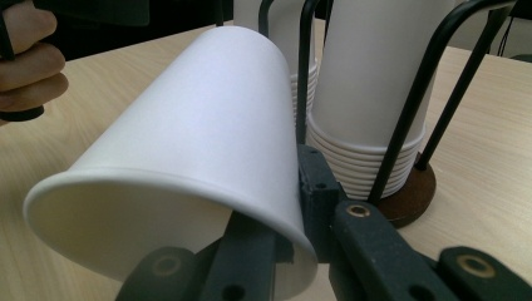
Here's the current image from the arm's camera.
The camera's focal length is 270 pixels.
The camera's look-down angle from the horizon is 39 degrees.
